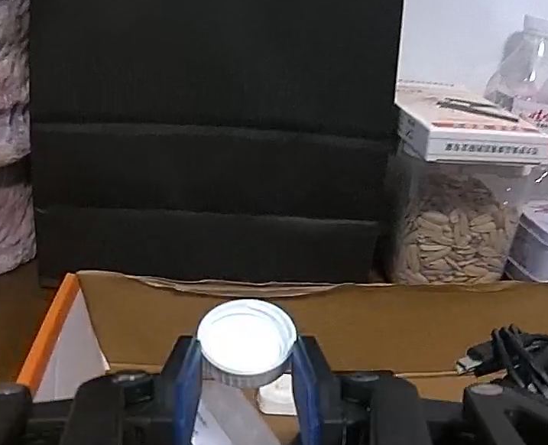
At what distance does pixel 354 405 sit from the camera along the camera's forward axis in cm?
10.8

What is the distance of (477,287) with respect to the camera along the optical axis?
1.037ft

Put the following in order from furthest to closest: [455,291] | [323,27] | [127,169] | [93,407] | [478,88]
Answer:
1. [478,88]
2. [127,169]
3. [323,27]
4. [455,291]
5. [93,407]

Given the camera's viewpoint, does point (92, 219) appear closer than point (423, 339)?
No

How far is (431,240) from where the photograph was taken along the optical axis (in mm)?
414

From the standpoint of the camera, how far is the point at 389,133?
37.8cm

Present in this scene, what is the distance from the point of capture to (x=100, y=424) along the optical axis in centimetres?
8.2

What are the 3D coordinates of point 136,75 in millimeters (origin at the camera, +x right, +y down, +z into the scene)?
(-91, -98, 361)

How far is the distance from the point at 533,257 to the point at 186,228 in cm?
27.7

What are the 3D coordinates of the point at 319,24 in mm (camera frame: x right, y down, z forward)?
(30, -127, 351)

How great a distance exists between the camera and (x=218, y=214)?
40.0 cm

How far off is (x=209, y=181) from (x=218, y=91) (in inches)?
2.49

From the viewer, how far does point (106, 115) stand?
369 mm

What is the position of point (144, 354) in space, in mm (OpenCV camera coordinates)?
(-75, 77, 319)

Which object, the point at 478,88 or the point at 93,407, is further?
the point at 478,88

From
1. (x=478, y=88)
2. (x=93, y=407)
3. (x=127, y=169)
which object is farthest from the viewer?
(x=478, y=88)

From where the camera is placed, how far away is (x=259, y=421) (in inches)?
9.44

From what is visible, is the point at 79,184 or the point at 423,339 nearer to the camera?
the point at 423,339

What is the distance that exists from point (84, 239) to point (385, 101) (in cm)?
23.4

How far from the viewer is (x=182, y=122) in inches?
14.83

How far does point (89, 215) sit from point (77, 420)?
0.326m

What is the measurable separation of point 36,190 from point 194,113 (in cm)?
12.7

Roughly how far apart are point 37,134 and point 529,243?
1.279 feet
